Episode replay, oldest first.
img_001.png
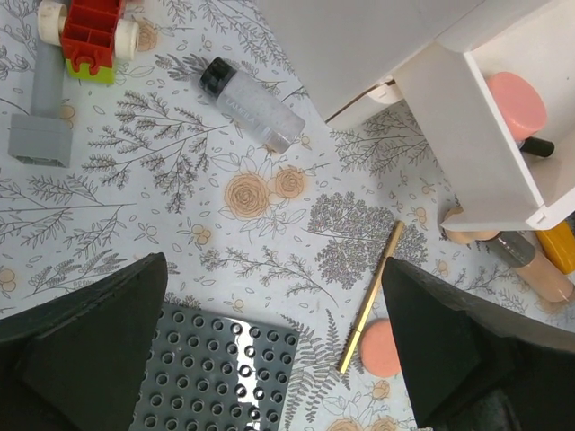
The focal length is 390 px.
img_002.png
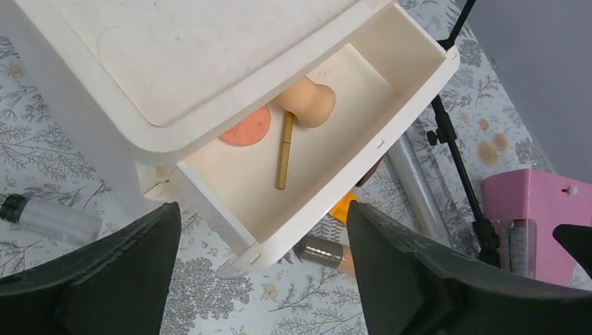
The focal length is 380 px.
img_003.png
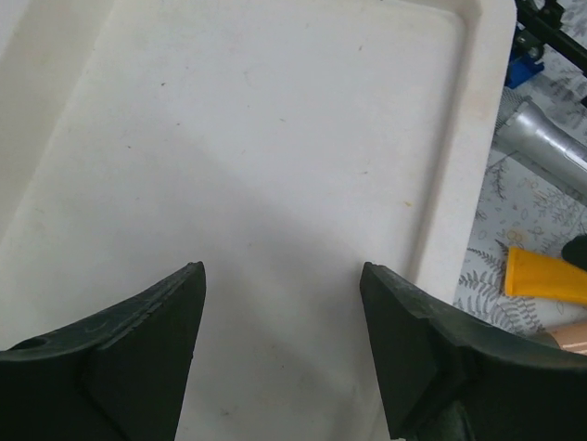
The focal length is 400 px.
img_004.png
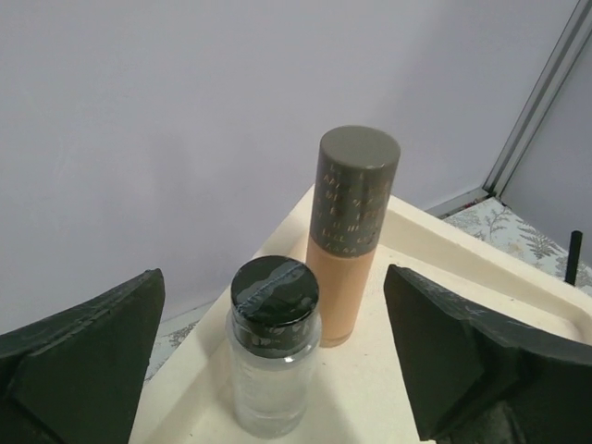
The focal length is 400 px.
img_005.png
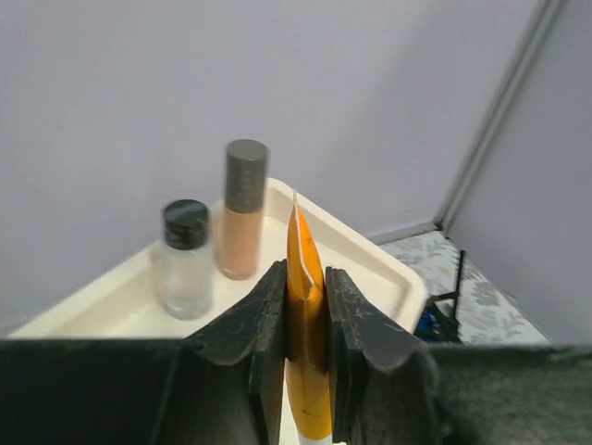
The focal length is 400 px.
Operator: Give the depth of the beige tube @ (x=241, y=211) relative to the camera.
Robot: Depth: 0.298 metres.
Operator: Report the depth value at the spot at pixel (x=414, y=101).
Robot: 0.630 metres.
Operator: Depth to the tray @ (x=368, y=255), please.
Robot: The depth is 0.370 metres.
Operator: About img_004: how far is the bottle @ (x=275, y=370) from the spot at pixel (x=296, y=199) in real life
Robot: The distance is about 0.365 metres.
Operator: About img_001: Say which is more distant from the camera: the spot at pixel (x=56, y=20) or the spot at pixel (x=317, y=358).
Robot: That would be the spot at pixel (x=317, y=358).
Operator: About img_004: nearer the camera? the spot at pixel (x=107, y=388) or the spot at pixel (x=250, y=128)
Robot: The nearer one is the spot at pixel (x=107, y=388).
